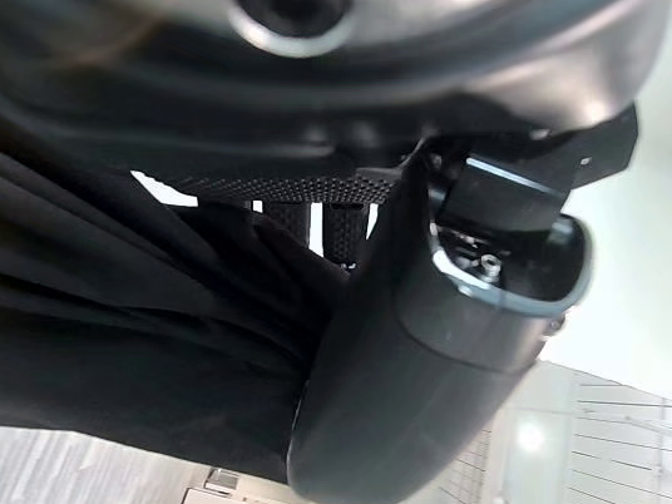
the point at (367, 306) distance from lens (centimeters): 7.3
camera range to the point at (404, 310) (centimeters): 6.6
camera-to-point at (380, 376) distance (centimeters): 7.4
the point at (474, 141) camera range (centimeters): 5.8
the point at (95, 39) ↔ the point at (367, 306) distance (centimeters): 5.7
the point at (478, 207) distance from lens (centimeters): 6.3
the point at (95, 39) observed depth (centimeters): 4.8
